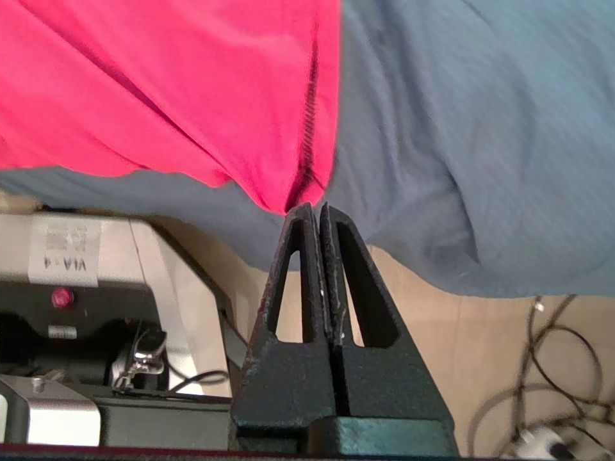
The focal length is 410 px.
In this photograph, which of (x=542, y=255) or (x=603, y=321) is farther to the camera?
(x=603, y=321)

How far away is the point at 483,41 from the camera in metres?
0.27

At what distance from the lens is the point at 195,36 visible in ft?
0.91

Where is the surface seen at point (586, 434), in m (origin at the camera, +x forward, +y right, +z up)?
(0.928, 0.603, -0.443)

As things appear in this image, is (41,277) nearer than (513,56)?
No

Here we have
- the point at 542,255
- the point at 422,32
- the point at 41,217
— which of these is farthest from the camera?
the point at 41,217

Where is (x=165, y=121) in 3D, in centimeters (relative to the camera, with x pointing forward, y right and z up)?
(29.1, -10.2, 7.9)

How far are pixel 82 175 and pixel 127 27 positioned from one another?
0.511 feet

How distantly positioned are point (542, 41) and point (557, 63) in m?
0.02

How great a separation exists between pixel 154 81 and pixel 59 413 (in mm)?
274

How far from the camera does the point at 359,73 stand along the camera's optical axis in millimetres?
272

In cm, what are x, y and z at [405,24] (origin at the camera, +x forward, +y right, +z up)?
(25.9, 6.0, 12.8)

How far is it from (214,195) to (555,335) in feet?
2.81

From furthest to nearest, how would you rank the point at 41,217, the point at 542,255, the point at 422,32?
the point at 41,217 → the point at 542,255 → the point at 422,32

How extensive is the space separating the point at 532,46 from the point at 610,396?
0.95 metres

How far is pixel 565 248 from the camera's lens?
1.153 feet

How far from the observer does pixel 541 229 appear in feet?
1.11

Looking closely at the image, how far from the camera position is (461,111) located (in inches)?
11.04

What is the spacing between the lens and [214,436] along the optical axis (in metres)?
0.34

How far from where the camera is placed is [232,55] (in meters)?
0.28

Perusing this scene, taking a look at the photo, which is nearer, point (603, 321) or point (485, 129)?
point (485, 129)

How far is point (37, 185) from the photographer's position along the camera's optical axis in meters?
0.42

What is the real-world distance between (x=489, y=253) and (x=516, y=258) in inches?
1.14
